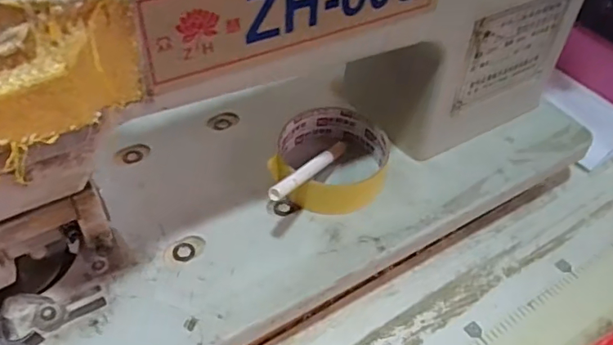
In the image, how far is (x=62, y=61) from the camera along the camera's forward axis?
191mm

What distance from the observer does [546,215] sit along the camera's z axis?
44.5 cm

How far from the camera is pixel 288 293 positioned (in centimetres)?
31.9

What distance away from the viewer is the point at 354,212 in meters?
0.36

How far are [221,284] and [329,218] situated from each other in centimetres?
8.8

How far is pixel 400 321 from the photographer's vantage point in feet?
1.21

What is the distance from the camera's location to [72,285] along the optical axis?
1.028 ft

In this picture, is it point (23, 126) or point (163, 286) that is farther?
point (163, 286)

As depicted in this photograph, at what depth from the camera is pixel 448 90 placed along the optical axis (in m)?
0.36

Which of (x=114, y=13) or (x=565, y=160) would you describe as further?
(x=565, y=160)

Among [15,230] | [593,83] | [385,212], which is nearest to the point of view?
[15,230]

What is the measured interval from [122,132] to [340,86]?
0.18 metres

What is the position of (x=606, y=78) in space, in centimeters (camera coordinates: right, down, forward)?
(31.2, -9.7, 53.5)

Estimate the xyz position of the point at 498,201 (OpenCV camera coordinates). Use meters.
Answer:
(0.146, 0.022, 0.393)

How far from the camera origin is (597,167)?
48.3 centimetres

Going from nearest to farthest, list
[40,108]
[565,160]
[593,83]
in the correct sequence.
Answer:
[40,108] < [565,160] < [593,83]

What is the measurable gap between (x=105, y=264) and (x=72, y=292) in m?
0.03

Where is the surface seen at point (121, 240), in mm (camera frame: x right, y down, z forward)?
(-121, 45, 337)

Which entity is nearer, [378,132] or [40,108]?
[40,108]

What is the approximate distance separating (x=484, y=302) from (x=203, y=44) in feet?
0.92

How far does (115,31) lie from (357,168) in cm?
22.6

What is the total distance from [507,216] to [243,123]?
0.24 meters

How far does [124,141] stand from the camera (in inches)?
15.65
